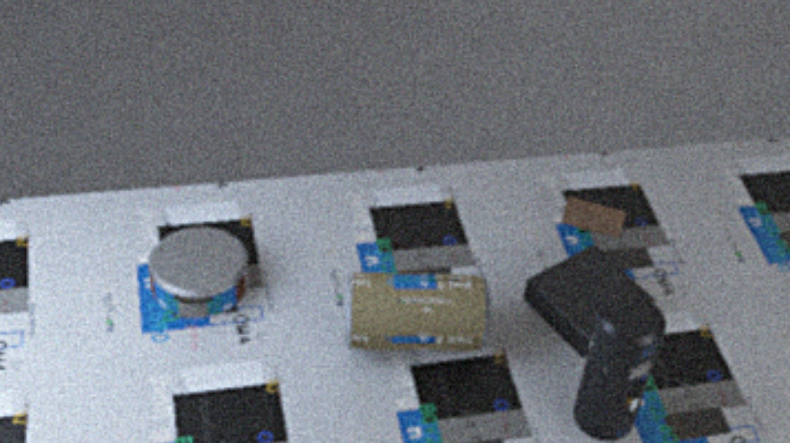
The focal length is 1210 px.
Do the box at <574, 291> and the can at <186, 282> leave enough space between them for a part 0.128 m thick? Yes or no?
yes

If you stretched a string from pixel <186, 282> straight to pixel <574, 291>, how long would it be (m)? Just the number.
0.341

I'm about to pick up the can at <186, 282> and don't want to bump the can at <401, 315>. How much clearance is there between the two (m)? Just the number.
0.089

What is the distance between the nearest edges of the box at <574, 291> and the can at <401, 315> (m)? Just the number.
0.045

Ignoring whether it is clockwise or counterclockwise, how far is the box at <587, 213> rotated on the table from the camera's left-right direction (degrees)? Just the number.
19

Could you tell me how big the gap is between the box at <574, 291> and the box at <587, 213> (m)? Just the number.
0.046

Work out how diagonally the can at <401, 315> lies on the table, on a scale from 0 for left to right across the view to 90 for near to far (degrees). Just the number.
1

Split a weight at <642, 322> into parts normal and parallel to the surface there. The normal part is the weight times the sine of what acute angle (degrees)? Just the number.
90

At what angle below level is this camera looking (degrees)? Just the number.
44

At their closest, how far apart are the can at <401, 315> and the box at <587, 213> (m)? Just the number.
0.151

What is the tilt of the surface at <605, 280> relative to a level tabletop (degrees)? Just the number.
0

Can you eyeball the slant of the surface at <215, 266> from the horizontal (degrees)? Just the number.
0

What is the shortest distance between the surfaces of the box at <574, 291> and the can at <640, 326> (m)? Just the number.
0.038

